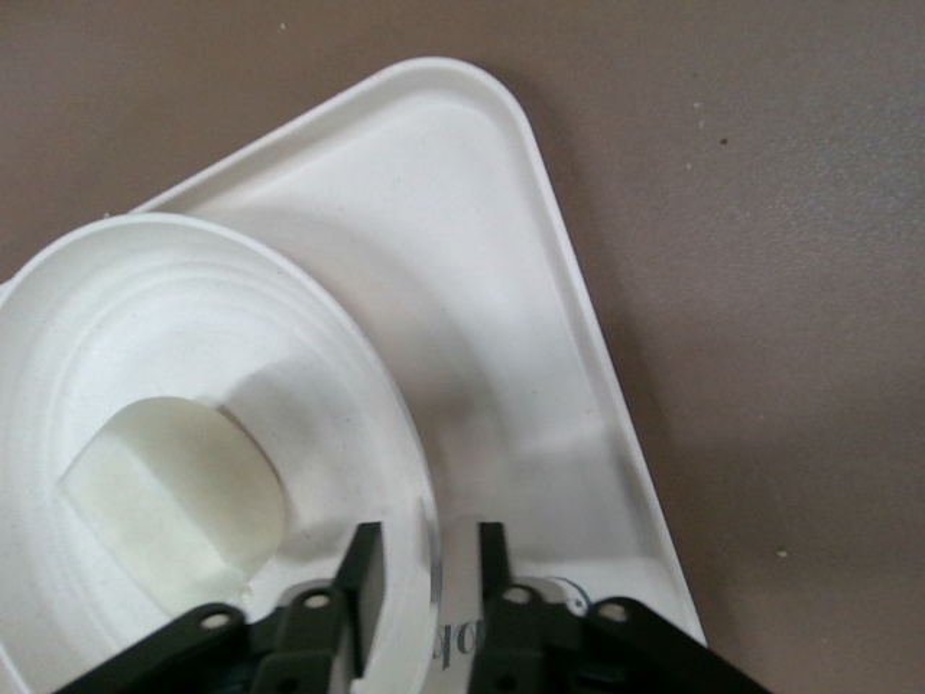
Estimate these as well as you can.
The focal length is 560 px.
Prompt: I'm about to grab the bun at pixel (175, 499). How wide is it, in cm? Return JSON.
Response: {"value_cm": 6.0}

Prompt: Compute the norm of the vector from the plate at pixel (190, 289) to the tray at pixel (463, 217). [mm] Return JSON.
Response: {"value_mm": 93}

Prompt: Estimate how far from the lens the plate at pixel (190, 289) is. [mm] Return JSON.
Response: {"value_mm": 182}

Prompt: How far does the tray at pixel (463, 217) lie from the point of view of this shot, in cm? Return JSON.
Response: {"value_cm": 16.6}

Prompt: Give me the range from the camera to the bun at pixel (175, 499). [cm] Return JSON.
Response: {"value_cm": 15.2}

